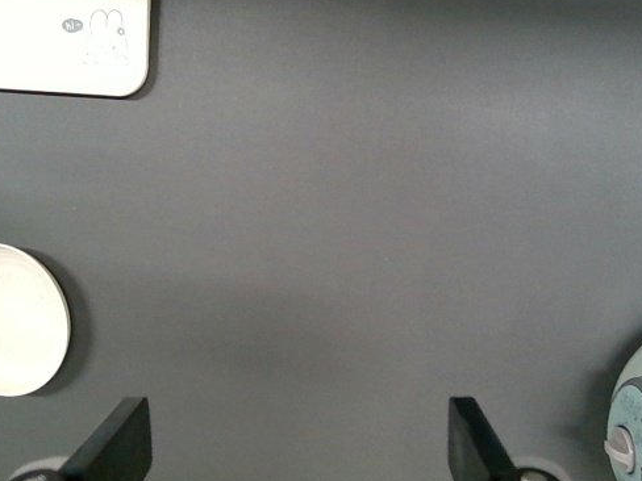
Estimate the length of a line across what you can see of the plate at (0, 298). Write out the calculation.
Real size ≈ 20.1 cm
Endpoints: (0, 243), (0, 394)
Size in the image = 394 - 243 = 151 px
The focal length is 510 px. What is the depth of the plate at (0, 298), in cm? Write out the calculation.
Distance from the camera = focal length × real size / size in the image = 510 × 20.1 / 151 = 67.9 cm
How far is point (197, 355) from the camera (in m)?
0.622
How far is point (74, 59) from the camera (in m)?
0.603
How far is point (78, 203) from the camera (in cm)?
62.7
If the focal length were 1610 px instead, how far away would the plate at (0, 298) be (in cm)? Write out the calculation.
Distance from the camera = focal length × real size / size in the image = 1610 × 20.1 / 151 = 214.3 cm
